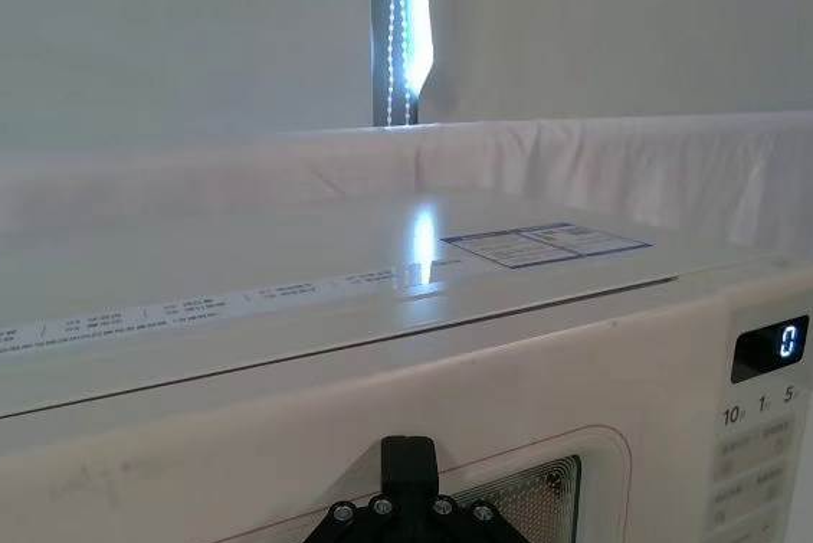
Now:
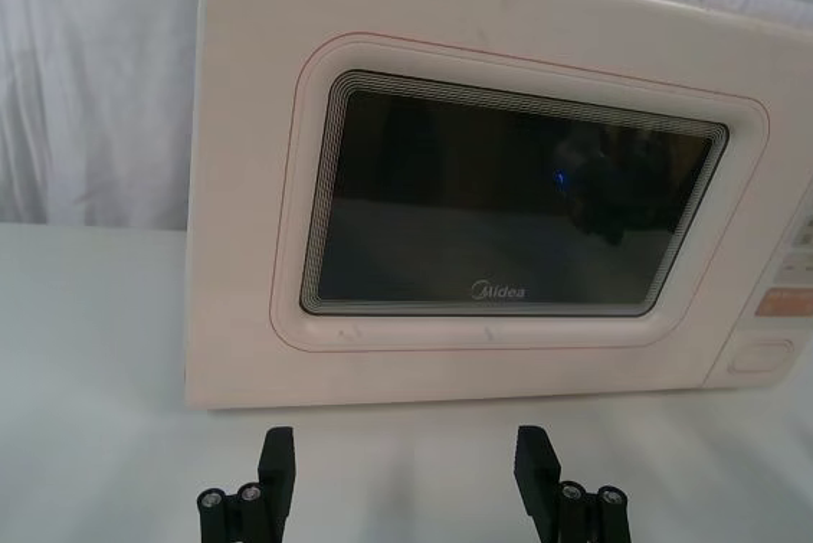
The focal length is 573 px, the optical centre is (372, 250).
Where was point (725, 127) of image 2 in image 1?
[571, 457]
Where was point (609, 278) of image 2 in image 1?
out of view
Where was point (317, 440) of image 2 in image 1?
out of view
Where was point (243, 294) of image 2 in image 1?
out of view
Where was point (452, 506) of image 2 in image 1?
out of view
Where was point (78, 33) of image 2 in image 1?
out of view
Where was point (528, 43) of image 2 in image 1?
[195, 529]
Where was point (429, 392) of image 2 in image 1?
out of view
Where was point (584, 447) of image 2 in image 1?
out of view
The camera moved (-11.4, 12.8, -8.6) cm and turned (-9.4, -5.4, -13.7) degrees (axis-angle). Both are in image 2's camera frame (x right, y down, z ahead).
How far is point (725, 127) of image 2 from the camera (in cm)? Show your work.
Same point in image 1: (571, 457)
Lens distortion: small
Without the rotation = (571, 457) rotated by (9.4, 5.4, 13.7) degrees = (578, 408)
Disparity in y = 408 - 127 = 281 px
Pixels from centre = 408 - 250 = 158 px
Depth = (focal length · move down - pixels from centre · move ahead) / disparity = (573 · 12.8 - 158 · (-8.6)) / 281 = (7334.4 - (-1358.8)) / 281 = 8693.2 / 281 = 30.9 cm
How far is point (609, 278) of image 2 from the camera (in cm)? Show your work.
Same point in image 1: out of view, so can't triangulate
Depth by eye ≈ 34.3 cm
